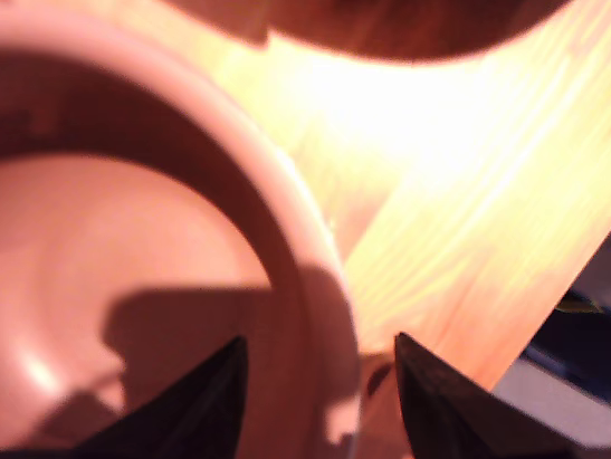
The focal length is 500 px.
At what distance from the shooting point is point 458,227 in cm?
23.0

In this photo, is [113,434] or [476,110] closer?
[113,434]

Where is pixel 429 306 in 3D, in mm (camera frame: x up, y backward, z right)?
(-35, -232, 57)

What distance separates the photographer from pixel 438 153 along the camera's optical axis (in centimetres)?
22.8

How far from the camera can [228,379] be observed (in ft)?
0.359

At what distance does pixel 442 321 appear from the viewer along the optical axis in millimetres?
232

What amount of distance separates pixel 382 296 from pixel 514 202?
7.2 centimetres

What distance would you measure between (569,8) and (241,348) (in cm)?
20.7

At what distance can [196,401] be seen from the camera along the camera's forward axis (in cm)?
9.6

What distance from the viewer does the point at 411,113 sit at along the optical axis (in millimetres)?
228

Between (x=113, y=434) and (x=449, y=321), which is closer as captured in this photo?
(x=113, y=434)

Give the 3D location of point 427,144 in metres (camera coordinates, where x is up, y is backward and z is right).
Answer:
(0.038, -0.228, 0.055)

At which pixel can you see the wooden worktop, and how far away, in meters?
(475, 190), 0.229 meters

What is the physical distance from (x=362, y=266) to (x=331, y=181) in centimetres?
4.2

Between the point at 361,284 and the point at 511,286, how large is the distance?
0.220 ft

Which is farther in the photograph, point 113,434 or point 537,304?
point 537,304

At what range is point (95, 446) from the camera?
8.0cm

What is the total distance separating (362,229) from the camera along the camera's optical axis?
23.2 cm

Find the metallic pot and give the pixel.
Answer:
(105, 257)
